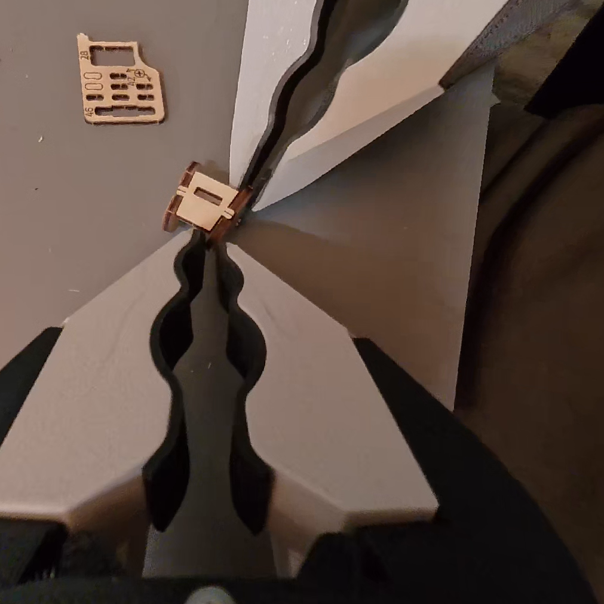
Need depth of the small boxy wooden sub-assembly near (202, 207) from the camera.
A) 0.261 m
B) 0.082 m
C) 0.147 m
Answer: C
Need depth of pixel (558, 78) from the camera.
A) 0.703 m
B) 0.370 m
Answer: B
Need depth of pixel (107, 398) from the camera.
A) 0.130 m
B) 0.076 m
Answer: B
Need depth of pixel (128, 143) from the camera.
A) 1.079 m
B) 0.161 m
C) 0.304 m
D) 0.573 m
Answer: B
Need depth of pixel (309, 91) from the camera.
A) 0.195 m
B) 0.102 m
C) 0.375 m
Answer: A
Need depth of pixel (189, 499) from the camera.
A) 0.140 m
B) 0.025 m
C) 0.045 m
D) 0.079 m
Answer: A
Could you tell me how far apart the small boxy wooden sub-assembly near (202, 207) and pixel (107, 398) really are?
A) 0.084 m
B) 0.035 m
C) 0.023 m
D) 0.055 m
Answer: A
Which is closer: pixel (31, 255), pixel (336, 198)?
A) pixel (336, 198)
B) pixel (31, 255)
Answer: B
